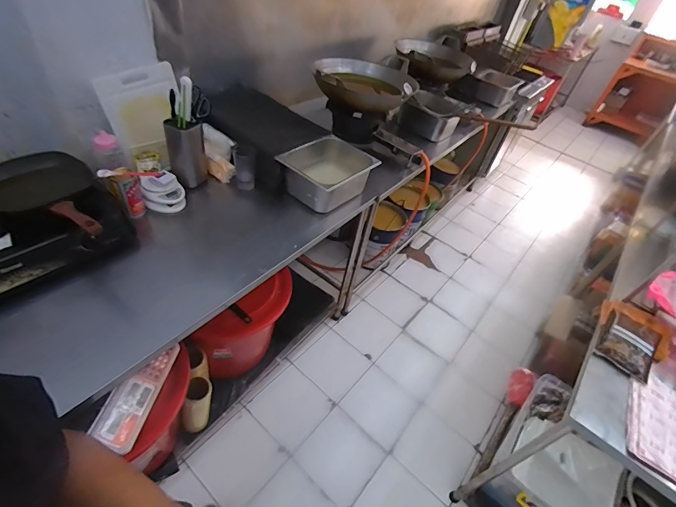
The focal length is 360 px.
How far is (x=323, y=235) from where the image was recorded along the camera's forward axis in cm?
120.8

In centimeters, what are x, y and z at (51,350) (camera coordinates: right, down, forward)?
(-71.6, 24.3, 89.1)

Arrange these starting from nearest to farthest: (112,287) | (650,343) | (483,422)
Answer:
(112,287) → (650,343) → (483,422)

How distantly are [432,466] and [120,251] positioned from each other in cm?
143.9

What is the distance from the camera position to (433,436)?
1625mm

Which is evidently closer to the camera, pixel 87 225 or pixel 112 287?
pixel 87 225

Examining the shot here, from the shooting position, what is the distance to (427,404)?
1.759 m

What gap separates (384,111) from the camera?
1551 millimetres

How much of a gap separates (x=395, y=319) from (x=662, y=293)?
1.207 meters

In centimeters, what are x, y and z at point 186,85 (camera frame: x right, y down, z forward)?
(-43.2, -48.1, 101.6)

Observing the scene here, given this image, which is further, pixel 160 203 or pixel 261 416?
pixel 261 416

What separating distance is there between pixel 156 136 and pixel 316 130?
1.982ft

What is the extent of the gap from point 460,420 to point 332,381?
25.48 inches

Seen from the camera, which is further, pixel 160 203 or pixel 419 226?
pixel 419 226

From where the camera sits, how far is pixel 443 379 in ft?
6.191

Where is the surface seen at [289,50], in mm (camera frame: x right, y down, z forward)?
(-238, -995, 1745)

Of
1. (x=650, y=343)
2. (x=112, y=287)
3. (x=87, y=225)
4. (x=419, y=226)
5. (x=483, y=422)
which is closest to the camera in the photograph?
(x=87, y=225)

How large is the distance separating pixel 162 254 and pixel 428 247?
1.911m

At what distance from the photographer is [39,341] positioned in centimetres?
86.6

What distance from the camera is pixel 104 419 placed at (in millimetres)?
854

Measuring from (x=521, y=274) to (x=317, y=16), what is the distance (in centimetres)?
203.1

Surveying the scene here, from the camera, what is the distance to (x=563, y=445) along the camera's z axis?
1.233 meters

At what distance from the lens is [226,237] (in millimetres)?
1107
